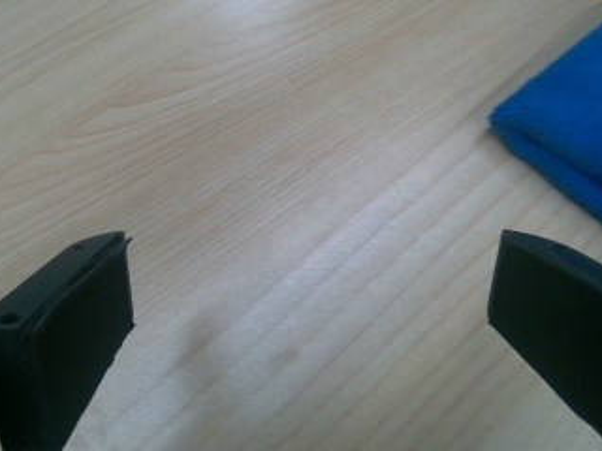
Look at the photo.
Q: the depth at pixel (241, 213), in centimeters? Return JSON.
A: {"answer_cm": 14.9}
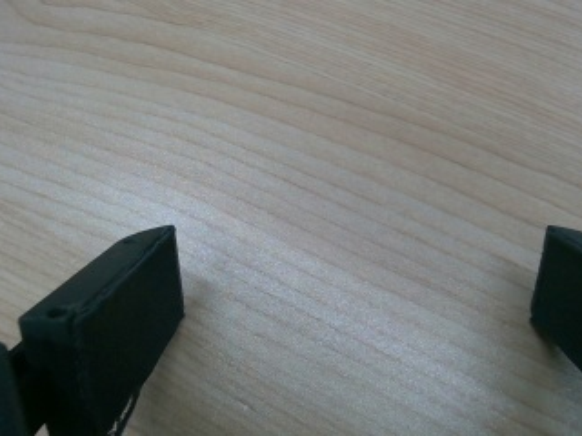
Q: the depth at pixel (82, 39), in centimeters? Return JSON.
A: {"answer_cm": 15.3}
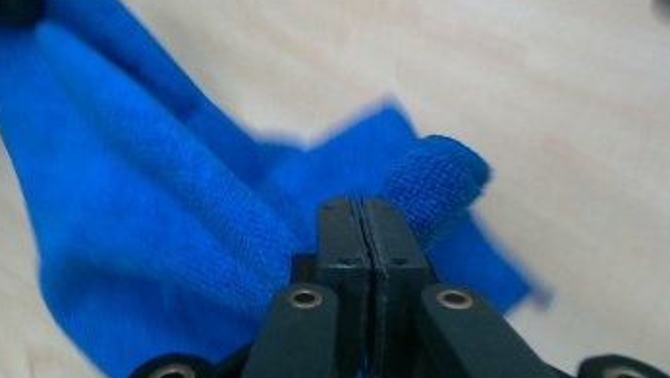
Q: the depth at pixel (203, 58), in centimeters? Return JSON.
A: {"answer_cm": 26.4}
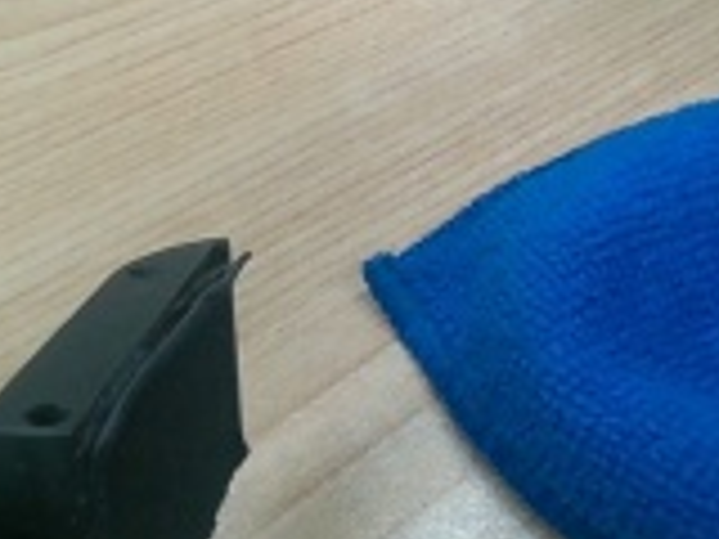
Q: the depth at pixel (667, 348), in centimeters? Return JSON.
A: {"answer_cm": 11.7}
